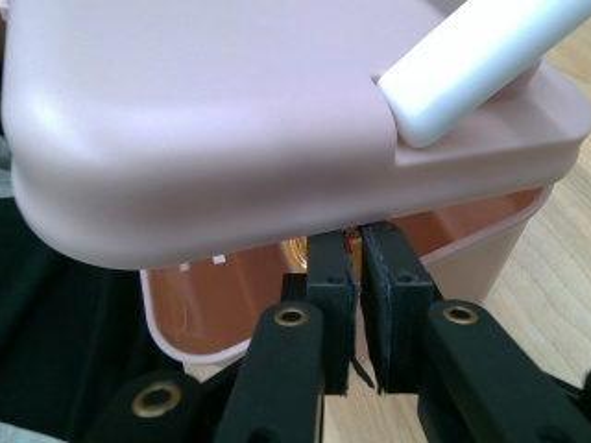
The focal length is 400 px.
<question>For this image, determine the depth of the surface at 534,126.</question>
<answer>Maybe 0.116 m.</answer>
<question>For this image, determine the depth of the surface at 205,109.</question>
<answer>Maybe 0.075 m.</answer>
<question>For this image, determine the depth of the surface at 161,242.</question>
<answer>Maybe 0.080 m.</answer>
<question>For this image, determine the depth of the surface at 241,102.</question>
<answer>Maybe 0.077 m.</answer>
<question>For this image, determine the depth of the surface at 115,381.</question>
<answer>Maybe 0.271 m.</answer>
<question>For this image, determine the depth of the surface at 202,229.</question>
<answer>Maybe 0.082 m.</answer>
